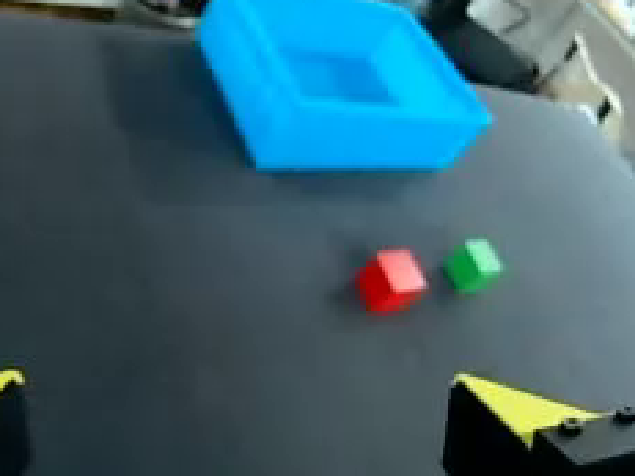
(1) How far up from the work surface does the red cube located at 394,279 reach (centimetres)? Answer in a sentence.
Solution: I'd say 3.0 centimeters.
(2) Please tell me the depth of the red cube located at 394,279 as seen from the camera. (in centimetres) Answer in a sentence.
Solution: I'd estimate 36.7 centimeters.
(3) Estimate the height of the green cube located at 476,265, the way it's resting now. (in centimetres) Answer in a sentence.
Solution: I'd say 2.9 centimeters.
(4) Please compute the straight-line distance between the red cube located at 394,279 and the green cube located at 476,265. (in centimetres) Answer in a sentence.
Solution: I get 9.5 centimeters.
